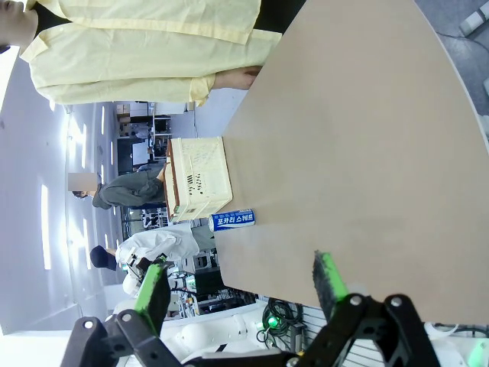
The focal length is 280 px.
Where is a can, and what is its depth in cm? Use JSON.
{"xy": [233, 221], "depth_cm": 80.1}
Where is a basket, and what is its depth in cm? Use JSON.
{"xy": [199, 177], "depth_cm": 96.0}
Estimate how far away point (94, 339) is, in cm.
8.7
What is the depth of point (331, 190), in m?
0.48
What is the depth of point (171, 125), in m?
4.95
